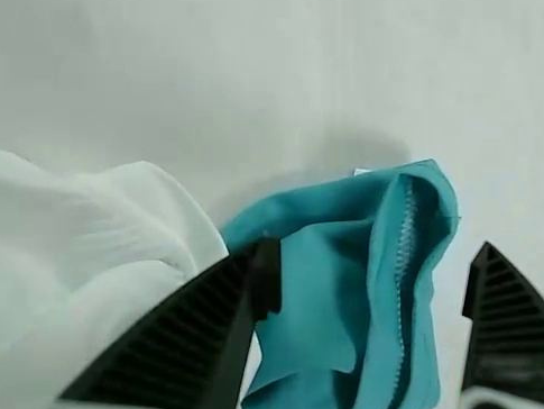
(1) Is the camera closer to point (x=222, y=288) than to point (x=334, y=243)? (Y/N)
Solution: Y
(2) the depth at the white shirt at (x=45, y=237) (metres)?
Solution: 0.217
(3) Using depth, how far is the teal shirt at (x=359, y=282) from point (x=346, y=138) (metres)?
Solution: 0.057
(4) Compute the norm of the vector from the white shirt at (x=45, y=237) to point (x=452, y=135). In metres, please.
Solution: 0.170
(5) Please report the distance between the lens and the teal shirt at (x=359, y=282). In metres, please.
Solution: 0.177
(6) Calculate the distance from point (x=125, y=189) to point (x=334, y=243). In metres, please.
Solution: 0.092
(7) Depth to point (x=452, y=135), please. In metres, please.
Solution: 0.190
